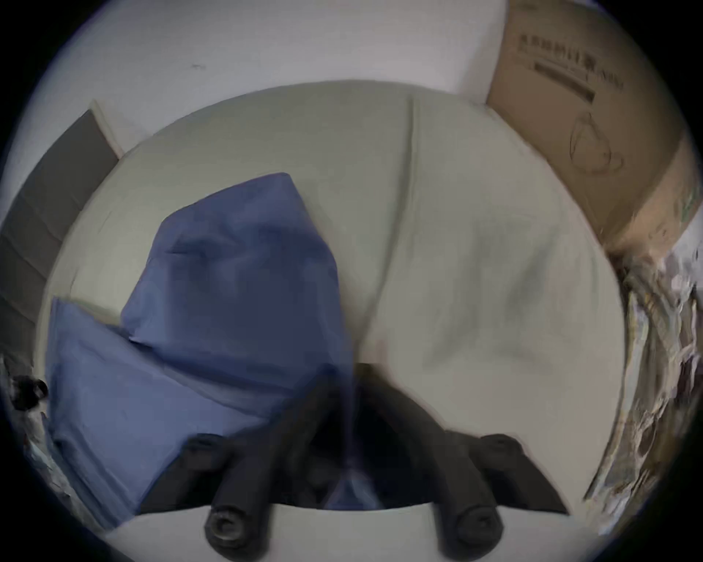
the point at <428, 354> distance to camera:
11.4 cm
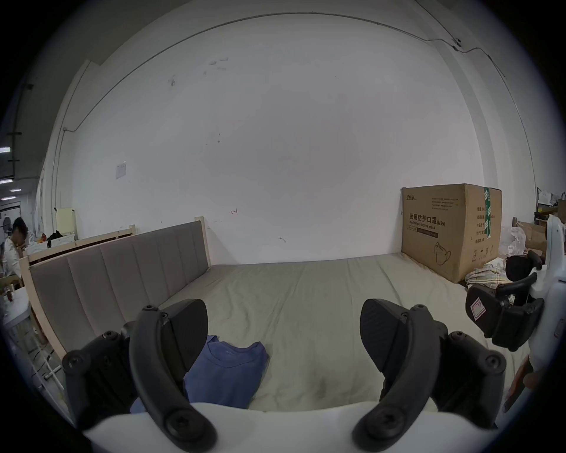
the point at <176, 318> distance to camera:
6.2 cm
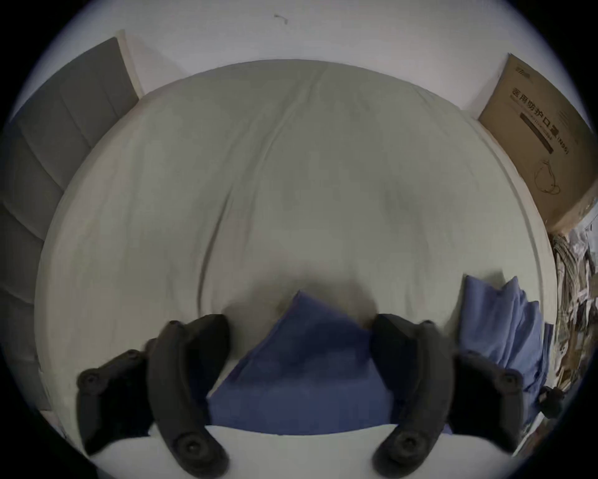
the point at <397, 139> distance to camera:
17.4 cm
